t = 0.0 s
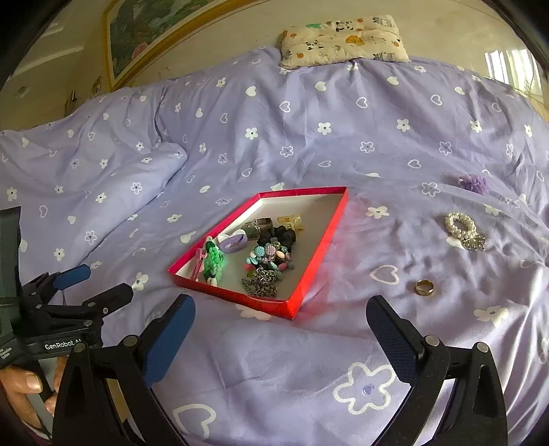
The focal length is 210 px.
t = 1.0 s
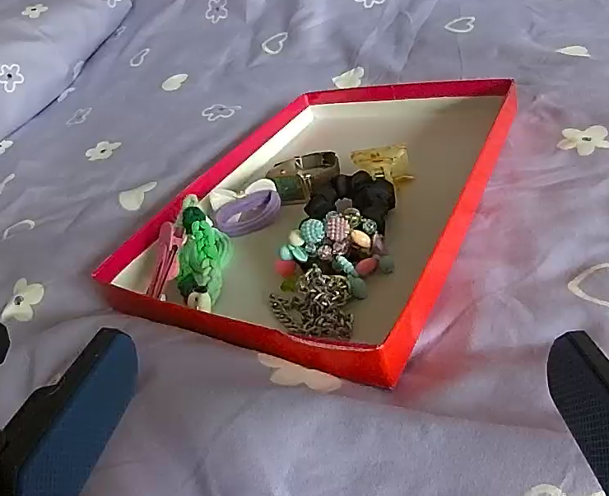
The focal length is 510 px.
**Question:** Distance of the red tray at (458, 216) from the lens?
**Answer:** Maybe 26.5 cm.

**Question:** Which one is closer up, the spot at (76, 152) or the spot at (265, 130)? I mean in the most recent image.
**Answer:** The spot at (265, 130), it seems.

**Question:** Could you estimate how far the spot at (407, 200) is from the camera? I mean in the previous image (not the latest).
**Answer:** About 33.7 cm.

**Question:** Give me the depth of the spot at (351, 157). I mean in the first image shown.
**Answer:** About 53.2 cm from the camera.

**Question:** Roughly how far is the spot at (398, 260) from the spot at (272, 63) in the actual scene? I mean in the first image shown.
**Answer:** ~74.8 cm

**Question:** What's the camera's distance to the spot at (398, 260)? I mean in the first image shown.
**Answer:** Looks like 23.6 cm.

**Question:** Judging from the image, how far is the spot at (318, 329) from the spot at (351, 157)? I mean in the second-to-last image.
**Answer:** I get 49.3 cm.

